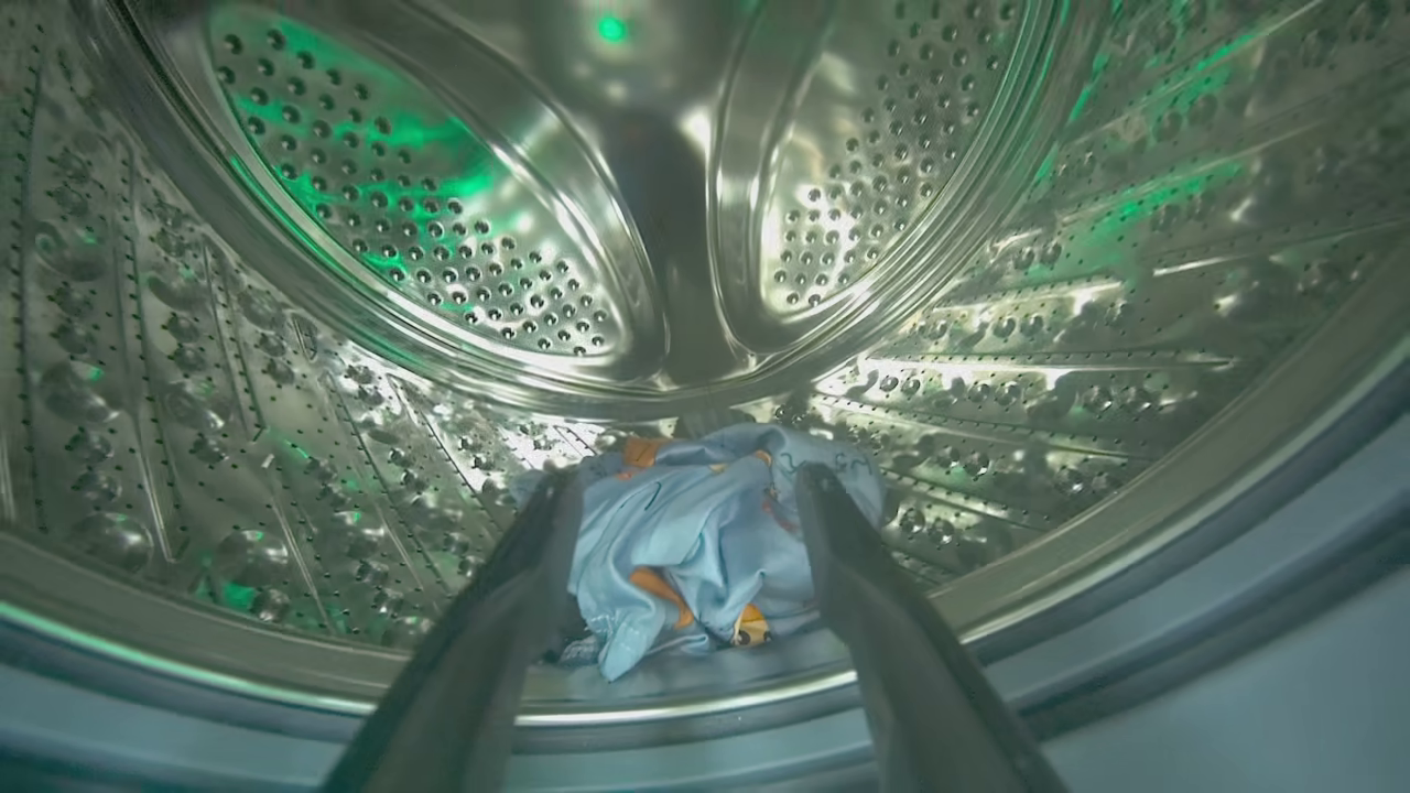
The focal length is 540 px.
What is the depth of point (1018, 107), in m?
0.30
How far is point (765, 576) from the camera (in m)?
0.19
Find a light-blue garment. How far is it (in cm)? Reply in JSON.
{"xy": [694, 551], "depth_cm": 19.7}
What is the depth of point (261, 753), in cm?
12.3
